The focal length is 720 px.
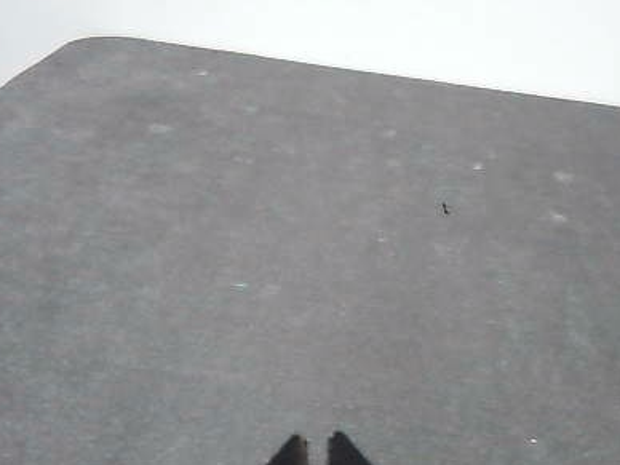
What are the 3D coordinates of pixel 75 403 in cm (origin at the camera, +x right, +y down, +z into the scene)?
(-9.3, 6.8, 28.7)

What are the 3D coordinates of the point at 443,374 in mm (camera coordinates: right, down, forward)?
(61, 65, 328)

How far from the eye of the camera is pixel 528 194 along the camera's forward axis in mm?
513

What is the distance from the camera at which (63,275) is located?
36.4cm

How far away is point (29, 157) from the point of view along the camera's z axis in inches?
18.66

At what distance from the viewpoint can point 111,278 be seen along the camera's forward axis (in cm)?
36.5

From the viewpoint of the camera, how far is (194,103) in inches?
23.50

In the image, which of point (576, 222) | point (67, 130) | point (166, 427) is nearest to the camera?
point (166, 427)

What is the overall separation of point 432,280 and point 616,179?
0.771ft

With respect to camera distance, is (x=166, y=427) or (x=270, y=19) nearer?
(x=166, y=427)

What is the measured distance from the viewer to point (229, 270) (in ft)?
1.262

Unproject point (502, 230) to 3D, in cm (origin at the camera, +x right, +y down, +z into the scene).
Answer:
(12.2, -0.1, 45.9)

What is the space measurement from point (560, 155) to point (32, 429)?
45.5cm

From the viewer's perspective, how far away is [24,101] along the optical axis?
55.6cm

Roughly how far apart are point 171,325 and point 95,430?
72 millimetres

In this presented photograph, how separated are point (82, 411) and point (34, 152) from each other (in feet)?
0.819

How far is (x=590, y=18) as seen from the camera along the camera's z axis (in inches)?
26.62

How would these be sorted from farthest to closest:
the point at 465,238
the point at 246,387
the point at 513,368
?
the point at 465,238 > the point at 513,368 > the point at 246,387

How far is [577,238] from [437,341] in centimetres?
16.3

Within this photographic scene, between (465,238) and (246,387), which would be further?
(465,238)

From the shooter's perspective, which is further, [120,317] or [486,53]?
[486,53]

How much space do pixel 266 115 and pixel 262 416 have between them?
13.48 inches

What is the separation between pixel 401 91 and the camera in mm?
683
